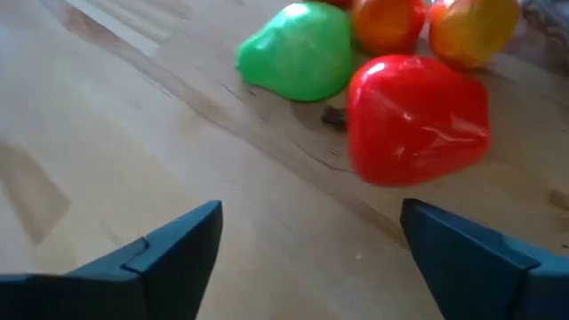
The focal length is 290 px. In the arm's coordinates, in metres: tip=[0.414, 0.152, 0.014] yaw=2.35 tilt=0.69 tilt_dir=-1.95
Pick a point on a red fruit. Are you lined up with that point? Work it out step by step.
Red fruit: at (420, 132)
Spot straight below the gripper: (327, 212)
Gap right in the image ~ 0.038 m
Gap up in the image ~ 0.026 m
Image right, in the arm's axes = (cos(yaw), sin(yaw)) = (cos(2.35), sin(2.35)) = (-0.703, 0.711)
Image up, in the arm's axes = (-sin(yaw), cos(yaw)) = (-0.711, -0.703)
Move = gap right * image right + gap up * image up = 0.038 * (-0.703, 0.711) + 0.026 * (-0.711, -0.703) = (-0.045, 0.009) m
New position = tip + move = (0.414, 0.152) + (-0.045, 0.009) = (0.369, 0.161) m
Length of the move = sqrt((-0.045)**2 + 0.009**2) = 0.046 m
Lined up (within 0.02 m)? 0.046 >= 0.02, so no
